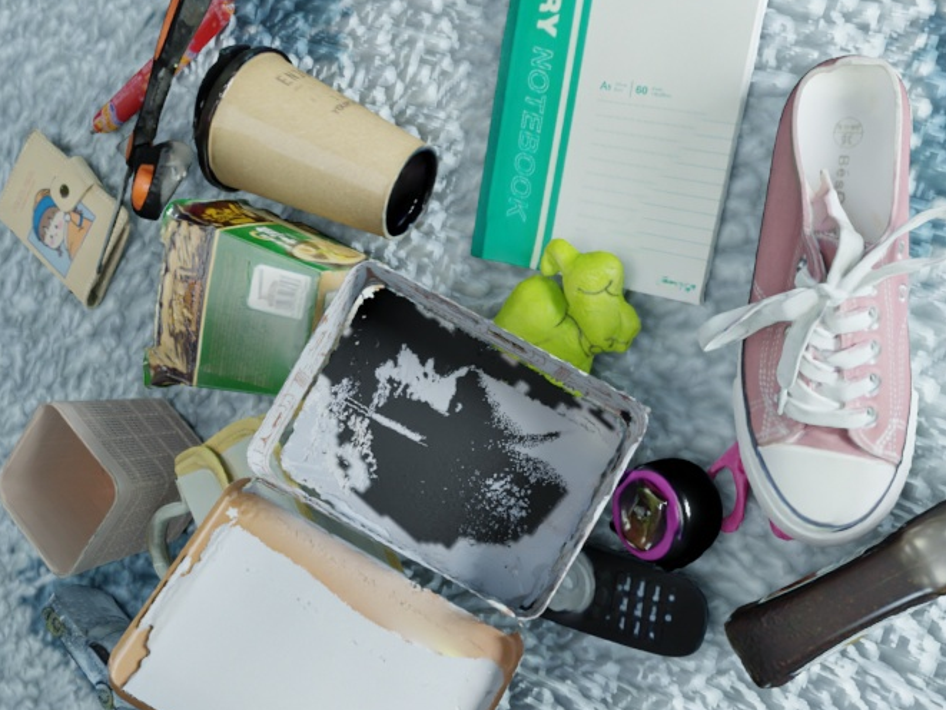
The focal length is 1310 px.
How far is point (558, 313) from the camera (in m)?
0.724
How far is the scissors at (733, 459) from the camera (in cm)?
69.8
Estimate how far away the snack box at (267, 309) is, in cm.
80.1
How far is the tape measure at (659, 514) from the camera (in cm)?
70.7
